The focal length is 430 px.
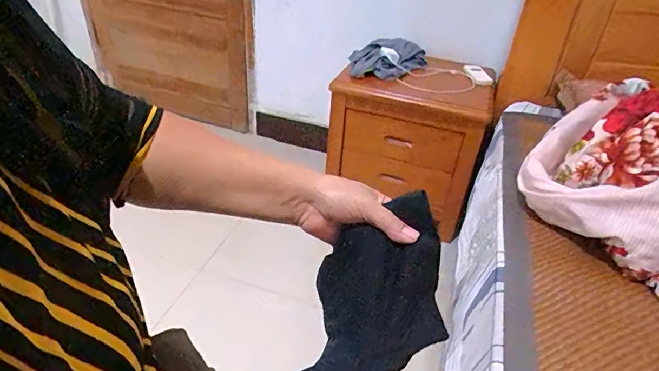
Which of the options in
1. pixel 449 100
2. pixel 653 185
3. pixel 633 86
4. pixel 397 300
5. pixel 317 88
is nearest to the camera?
pixel 397 300

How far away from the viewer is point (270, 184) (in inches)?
16.53

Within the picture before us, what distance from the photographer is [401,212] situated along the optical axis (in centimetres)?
41.7

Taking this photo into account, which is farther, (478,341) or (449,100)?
(449,100)

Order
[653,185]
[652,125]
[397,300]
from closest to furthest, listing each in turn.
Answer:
[397,300] < [653,185] < [652,125]

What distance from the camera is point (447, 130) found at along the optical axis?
54.32 inches

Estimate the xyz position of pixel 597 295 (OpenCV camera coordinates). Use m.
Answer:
(0.416, 0.170, 0.670)

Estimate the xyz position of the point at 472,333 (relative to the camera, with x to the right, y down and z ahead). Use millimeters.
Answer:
(245, 253, 738)

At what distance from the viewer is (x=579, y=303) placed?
0.664m

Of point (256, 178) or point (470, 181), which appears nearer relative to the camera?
point (256, 178)

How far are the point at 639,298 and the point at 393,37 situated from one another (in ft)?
4.047

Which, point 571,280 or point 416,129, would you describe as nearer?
point 571,280

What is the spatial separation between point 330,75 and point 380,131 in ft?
1.316

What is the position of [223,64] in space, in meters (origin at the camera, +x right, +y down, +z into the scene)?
(-0.485, -0.551, 1.966)

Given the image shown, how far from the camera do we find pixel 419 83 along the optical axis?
4.913 feet

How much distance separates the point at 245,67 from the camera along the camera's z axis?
1.957 meters

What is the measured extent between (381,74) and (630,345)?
103.7 cm

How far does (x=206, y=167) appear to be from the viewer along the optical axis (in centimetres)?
42.8

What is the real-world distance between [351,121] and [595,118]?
0.797m

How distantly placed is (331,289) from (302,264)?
0.041 meters

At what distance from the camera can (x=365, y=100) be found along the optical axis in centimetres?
141.9

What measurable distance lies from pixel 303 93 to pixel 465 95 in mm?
797

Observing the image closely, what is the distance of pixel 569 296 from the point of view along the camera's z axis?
2.224ft
